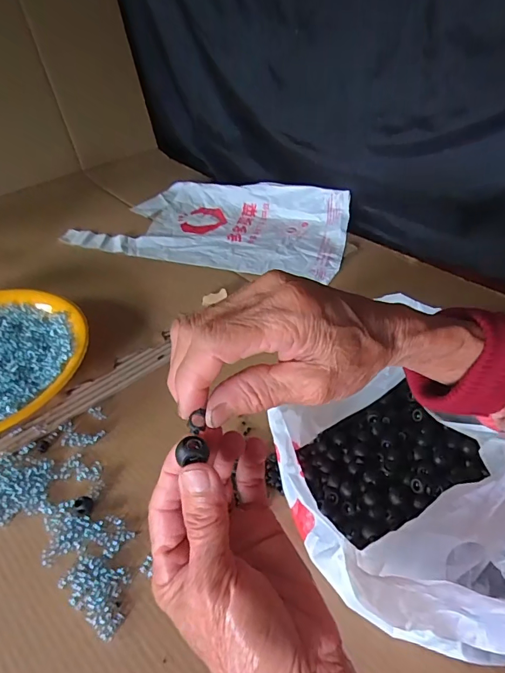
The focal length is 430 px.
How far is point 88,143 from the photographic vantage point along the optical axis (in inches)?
38.76

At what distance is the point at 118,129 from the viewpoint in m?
0.99

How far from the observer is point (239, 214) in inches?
31.04

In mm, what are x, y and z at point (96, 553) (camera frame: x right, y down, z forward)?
(-132, 182, 362)

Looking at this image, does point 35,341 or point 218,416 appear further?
point 35,341

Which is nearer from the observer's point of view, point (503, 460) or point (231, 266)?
point (503, 460)

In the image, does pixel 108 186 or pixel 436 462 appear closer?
pixel 436 462

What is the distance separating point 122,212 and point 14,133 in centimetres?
58.5

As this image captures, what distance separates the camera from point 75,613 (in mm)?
333

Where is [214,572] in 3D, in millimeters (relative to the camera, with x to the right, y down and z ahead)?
(-16, 100, 183)

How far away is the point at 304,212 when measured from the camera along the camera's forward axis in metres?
0.76

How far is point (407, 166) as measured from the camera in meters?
0.63

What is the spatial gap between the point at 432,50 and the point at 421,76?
2.9cm

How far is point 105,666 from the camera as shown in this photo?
30.9 cm

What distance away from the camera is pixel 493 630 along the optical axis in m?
0.23

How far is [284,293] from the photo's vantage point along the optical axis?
18.1cm

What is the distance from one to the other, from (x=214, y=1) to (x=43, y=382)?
0.71 metres

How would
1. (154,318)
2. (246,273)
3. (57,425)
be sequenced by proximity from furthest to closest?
(246,273)
(154,318)
(57,425)

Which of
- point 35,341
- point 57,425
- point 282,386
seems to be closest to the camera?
point 282,386

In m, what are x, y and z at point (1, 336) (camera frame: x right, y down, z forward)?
(-0.309, 0.000, 0.530)

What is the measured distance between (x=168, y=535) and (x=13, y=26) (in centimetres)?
105.4

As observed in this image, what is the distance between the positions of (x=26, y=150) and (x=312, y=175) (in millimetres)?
880

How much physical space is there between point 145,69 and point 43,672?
103.2 cm
